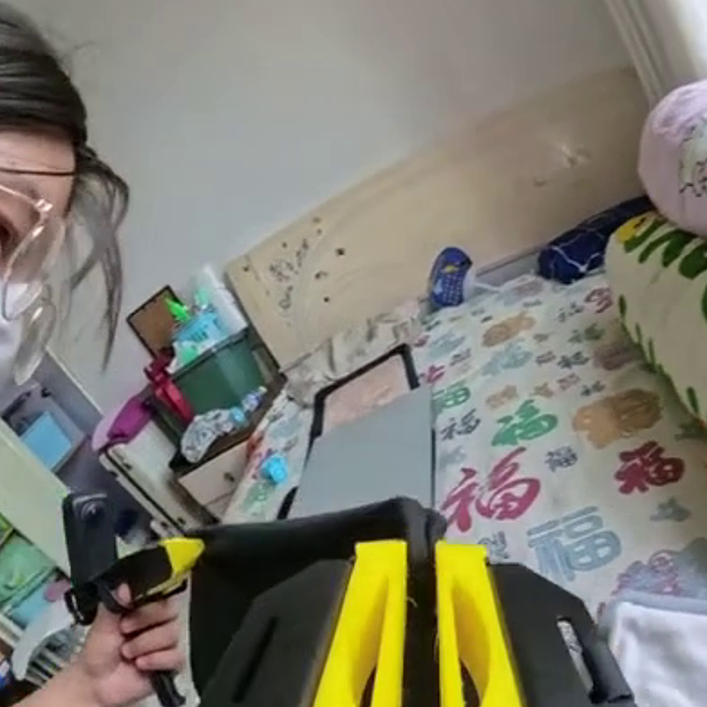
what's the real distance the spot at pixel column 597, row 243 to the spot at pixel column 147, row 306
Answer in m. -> Approximately 2.37 metres
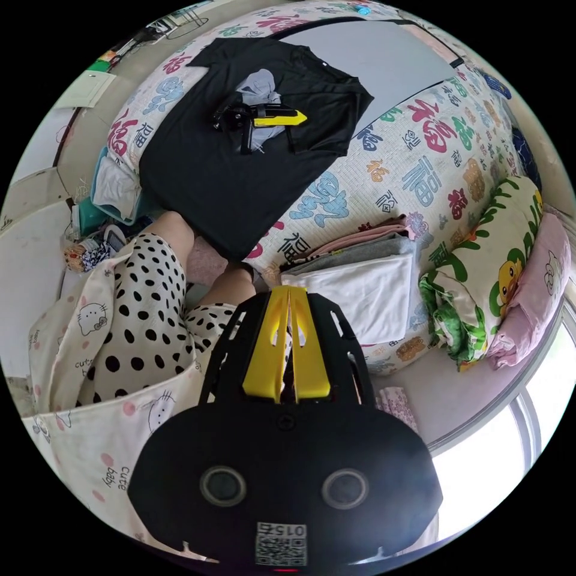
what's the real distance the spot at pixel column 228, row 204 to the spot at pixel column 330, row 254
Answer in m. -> Approximately 0.37 metres
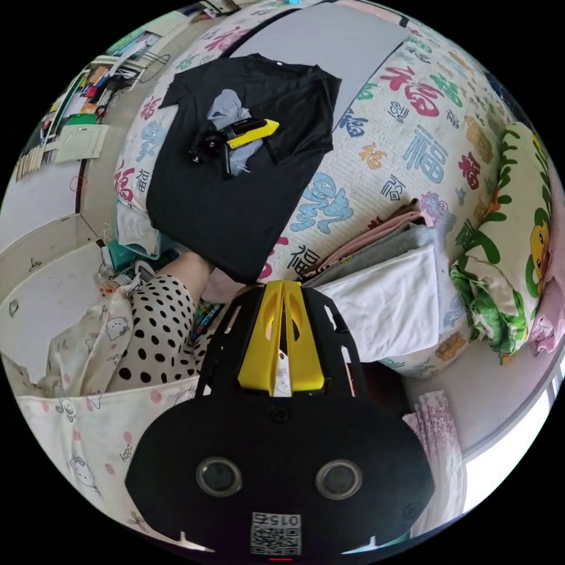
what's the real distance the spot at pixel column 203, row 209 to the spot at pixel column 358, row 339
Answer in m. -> Approximately 0.66 metres
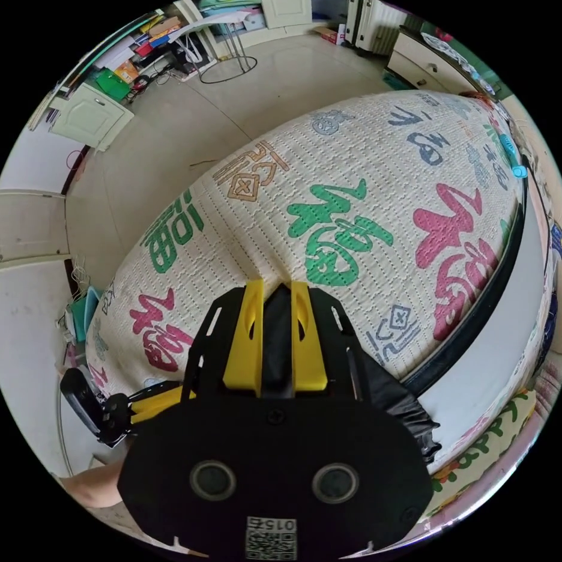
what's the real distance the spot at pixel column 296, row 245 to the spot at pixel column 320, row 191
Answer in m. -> Approximately 0.05 metres
